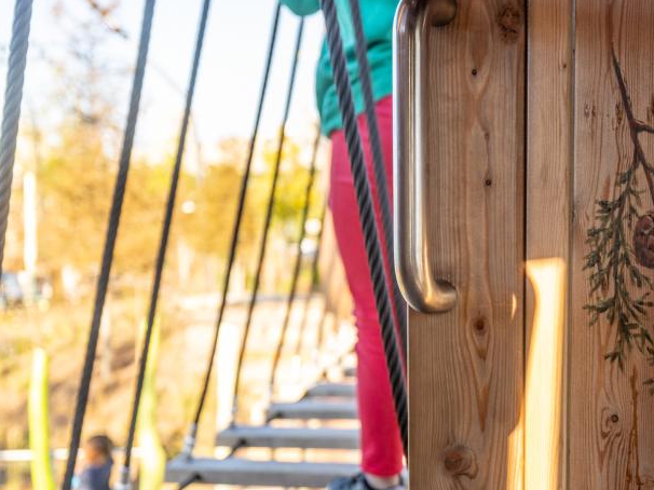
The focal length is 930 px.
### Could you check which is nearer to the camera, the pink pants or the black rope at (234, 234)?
The pink pants.

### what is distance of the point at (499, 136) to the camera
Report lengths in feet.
4.0 feet.

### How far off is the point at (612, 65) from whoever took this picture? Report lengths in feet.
3.9 feet.

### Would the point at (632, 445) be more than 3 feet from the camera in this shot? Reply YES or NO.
YES.

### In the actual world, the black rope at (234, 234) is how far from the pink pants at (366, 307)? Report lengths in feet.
2.6 feet.

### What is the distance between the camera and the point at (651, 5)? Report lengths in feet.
3.9 feet.

